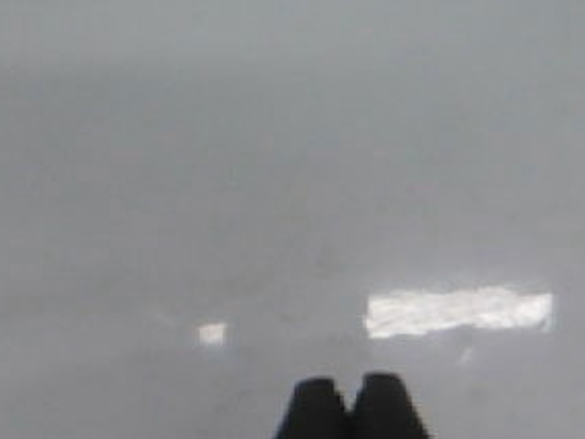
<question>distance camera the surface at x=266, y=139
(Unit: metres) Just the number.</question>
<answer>0.176</answer>
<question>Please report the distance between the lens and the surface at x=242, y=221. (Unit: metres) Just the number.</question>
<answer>0.176</answer>
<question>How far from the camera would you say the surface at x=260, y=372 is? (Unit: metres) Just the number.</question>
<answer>0.175</answer>
